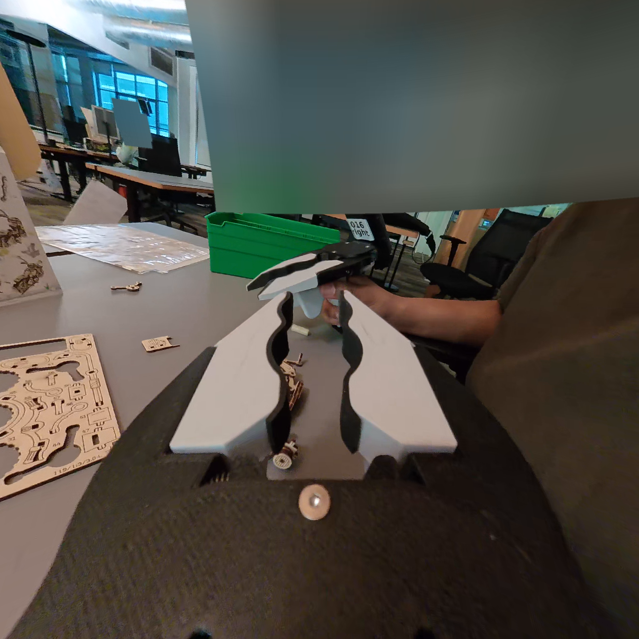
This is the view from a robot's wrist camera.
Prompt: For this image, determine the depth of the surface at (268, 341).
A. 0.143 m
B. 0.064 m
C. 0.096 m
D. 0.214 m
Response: C

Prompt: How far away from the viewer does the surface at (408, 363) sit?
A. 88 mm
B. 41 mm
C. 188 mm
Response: A

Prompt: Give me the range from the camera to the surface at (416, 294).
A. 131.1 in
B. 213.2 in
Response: A

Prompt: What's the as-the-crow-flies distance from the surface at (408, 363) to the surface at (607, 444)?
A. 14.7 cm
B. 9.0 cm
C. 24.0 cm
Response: A

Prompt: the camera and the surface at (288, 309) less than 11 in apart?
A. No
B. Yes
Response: B

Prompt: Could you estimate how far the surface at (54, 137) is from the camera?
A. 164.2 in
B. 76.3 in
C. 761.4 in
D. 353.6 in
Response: A

